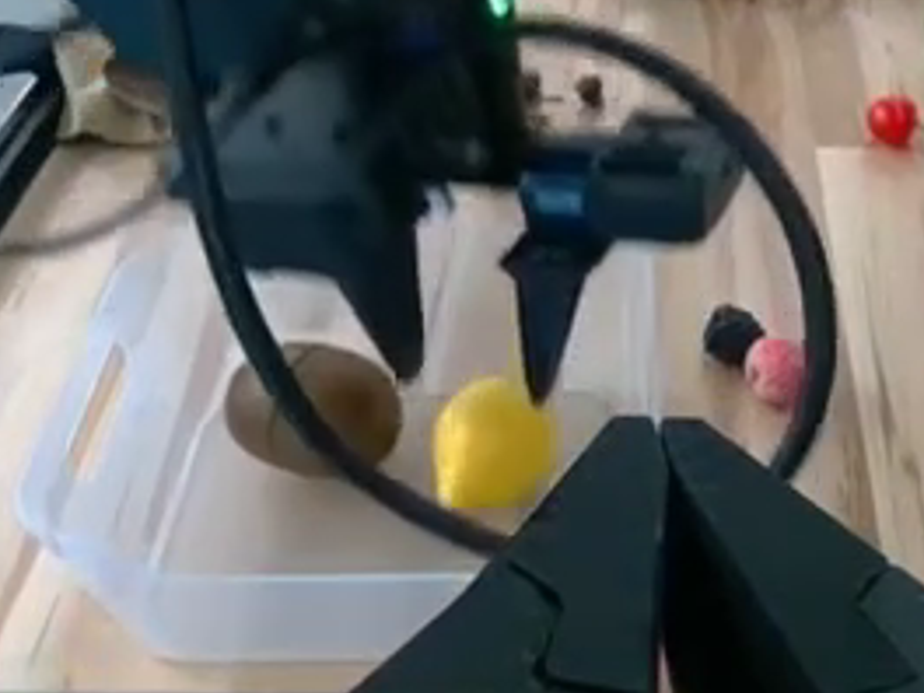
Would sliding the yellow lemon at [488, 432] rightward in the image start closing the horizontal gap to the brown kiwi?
no

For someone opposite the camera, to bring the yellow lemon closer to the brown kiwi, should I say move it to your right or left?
right

